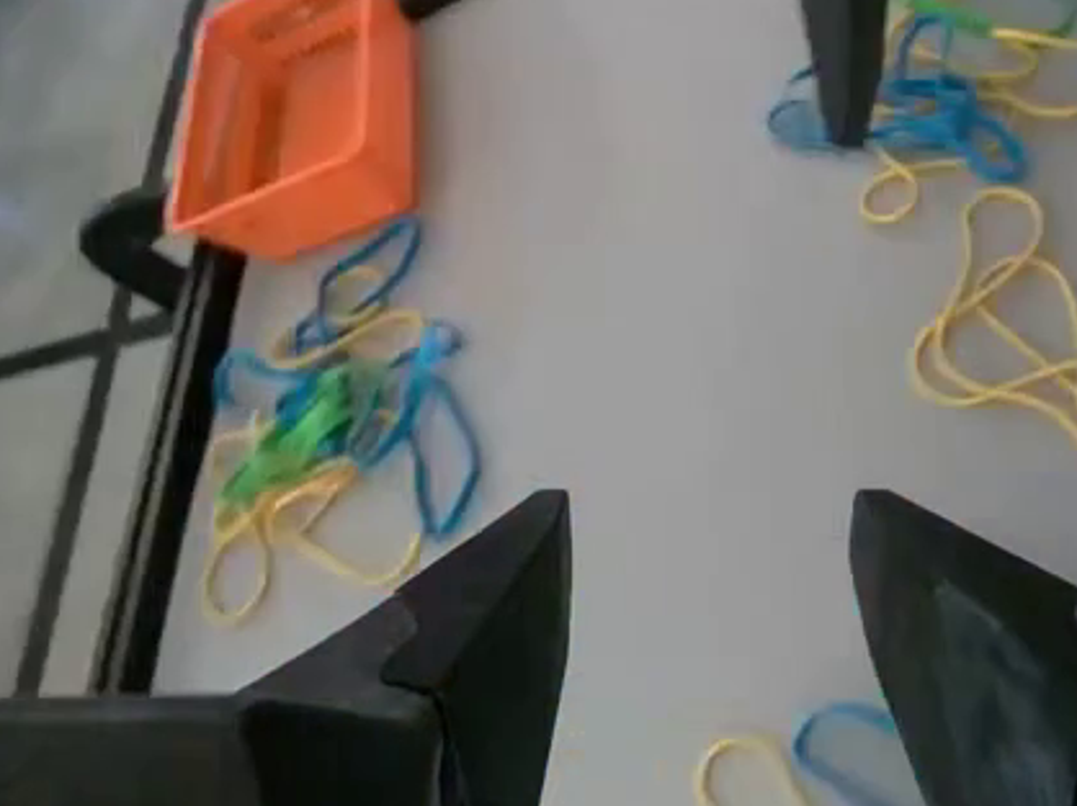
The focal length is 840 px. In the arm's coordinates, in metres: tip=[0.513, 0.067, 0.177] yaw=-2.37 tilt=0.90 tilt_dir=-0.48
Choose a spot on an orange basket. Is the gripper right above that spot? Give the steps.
Orange basket: pixel (297, 148)
Spot straight below the gripper: (882, 697)
Gap right in the picture ≈ -0.269 m
Gap up in the picture ≈ 0.298 m
Picture right, in the arm's axes = (cos(yaw), sin(yaw)) = (cos(-2.37), sin(-2.37)) = (-0.717, -0.697)
Picture up, in the arm's axes = (-sin(yaw), cos(yaw)) = (0.697, -0.717)
Move = gap right * picture right + gap up * picture up = -0.269 * (-0.717, -0.697) + 0.298 * (0.697, -0.717) = (0.401, -0.026) m
New position = tip + move = (0.513, 0.067) + (0.401, -0.026) = (0.914, 0.041) m
Distance to move = sqrt(0.401^2 + (-0.026)^2) = 0.402 m
Lined up (within 0.02 m)? 0.402 >= 0.02, so no
